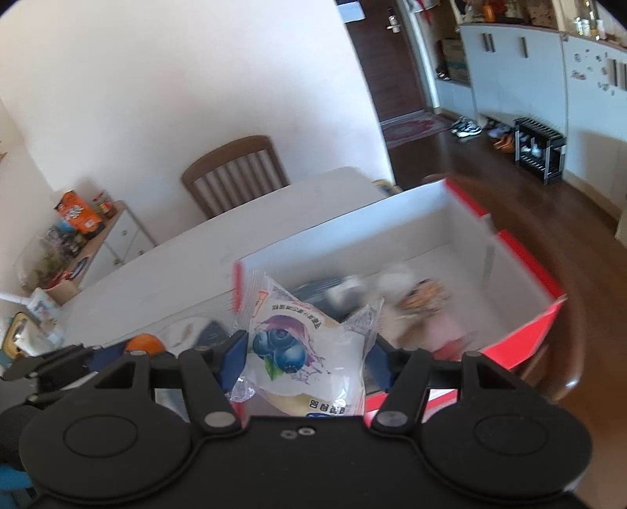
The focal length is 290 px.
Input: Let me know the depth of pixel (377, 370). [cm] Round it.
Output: 11
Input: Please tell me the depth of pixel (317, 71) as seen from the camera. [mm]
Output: 1048
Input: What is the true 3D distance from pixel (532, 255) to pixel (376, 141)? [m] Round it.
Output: 1.17
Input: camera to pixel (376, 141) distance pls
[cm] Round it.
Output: 130
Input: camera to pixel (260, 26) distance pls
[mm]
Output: 873
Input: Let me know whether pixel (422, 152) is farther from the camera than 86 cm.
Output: yes
